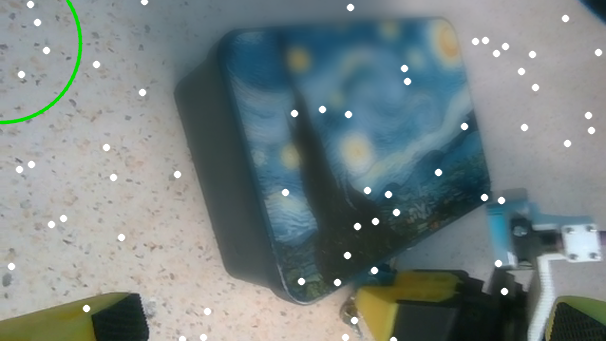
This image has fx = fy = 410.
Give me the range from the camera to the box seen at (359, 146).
21.5 cm
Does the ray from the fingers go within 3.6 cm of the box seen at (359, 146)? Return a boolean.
true
